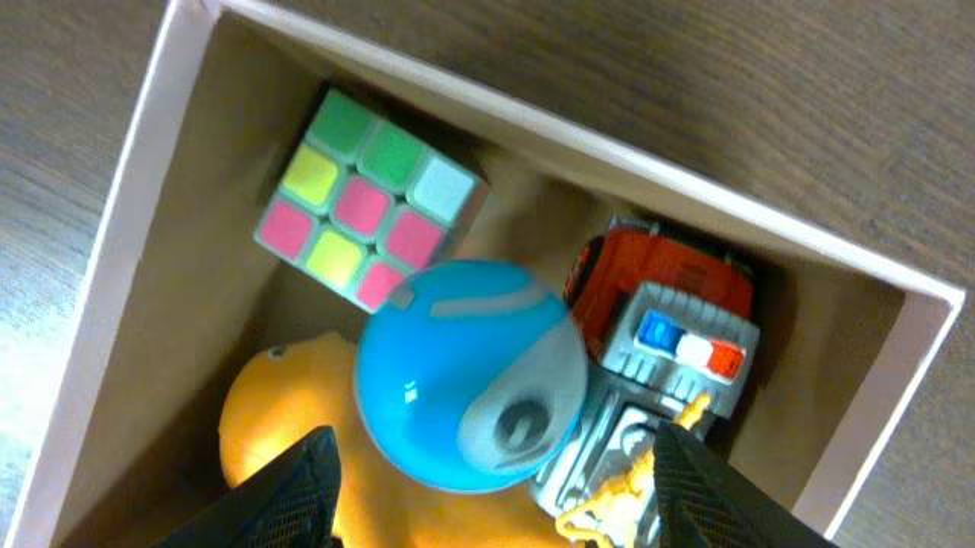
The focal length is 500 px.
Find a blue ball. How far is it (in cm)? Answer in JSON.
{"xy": [473, 350], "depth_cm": 11.8}
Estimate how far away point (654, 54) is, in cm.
20.0
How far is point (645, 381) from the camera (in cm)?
13.9
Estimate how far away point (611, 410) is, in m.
0.141
